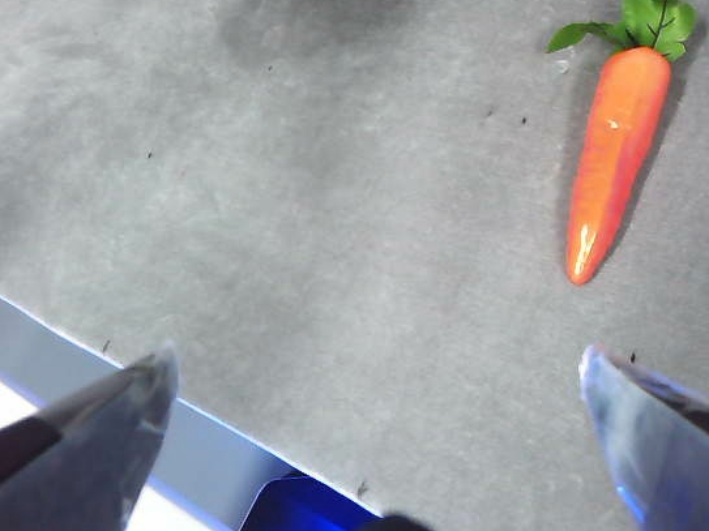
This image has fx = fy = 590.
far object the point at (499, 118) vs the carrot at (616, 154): point at (499, 118)
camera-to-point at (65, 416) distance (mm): 98
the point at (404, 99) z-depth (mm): 417
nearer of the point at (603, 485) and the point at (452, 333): point at (603, 485)
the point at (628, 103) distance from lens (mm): 321
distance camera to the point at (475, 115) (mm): 392
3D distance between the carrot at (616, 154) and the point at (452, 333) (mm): 136
